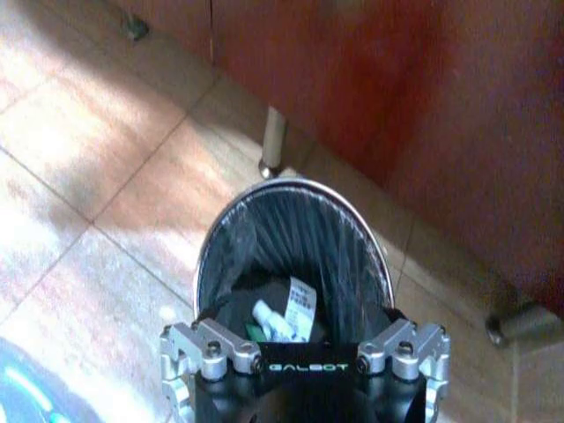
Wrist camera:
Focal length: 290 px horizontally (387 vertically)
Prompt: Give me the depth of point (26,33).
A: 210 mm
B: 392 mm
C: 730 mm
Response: C

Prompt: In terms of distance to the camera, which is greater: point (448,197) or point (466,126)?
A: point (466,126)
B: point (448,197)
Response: B

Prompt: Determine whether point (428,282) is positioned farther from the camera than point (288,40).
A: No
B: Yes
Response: B

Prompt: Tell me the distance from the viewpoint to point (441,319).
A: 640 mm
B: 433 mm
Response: A

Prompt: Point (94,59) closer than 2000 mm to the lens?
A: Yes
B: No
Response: A

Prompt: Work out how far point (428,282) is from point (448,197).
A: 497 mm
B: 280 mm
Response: B

